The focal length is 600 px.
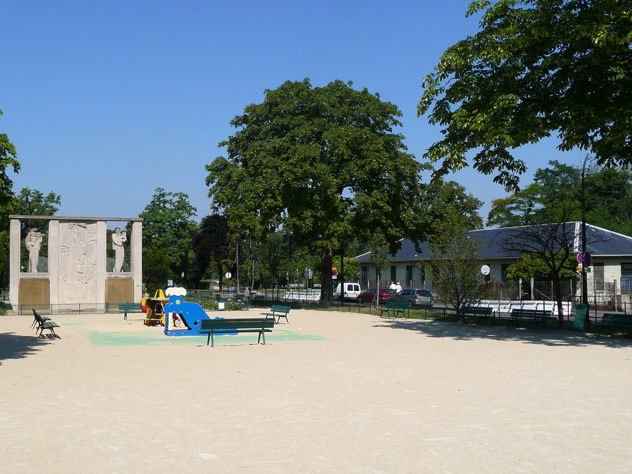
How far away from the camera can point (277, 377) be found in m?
11.5

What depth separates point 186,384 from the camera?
10.7 m

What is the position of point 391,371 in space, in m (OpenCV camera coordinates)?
(1.59, 2.82, 12.60)

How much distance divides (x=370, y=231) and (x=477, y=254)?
345 inches

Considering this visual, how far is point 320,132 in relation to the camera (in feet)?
123

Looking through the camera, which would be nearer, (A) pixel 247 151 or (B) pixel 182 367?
(B) pixel 182 367

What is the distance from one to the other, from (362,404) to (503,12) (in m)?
15.8

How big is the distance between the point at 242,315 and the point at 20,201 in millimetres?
51912

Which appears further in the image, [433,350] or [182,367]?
[433,350]

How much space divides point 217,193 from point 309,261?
119ft

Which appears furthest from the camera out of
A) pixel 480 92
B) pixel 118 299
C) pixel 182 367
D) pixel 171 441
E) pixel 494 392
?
pixel 118 299

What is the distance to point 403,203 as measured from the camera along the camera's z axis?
1468 inches

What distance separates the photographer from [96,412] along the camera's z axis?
27.3 ft

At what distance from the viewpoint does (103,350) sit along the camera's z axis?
15908 millimetres

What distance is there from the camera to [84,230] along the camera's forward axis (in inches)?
1329

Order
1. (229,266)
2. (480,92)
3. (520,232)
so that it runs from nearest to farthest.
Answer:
(480,92)
(520,232)
(229,266)

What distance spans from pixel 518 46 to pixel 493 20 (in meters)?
2.33

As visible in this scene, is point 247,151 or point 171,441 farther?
point 247,151

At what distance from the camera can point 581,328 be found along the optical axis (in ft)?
74.5

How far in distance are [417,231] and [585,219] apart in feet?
98.4

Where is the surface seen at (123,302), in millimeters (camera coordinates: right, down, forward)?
(-11203, 3816, 34417)

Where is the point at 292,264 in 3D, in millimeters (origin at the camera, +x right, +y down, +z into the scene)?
(-2946, 3360, 73258)

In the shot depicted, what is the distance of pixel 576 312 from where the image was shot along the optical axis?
22784 millimetres
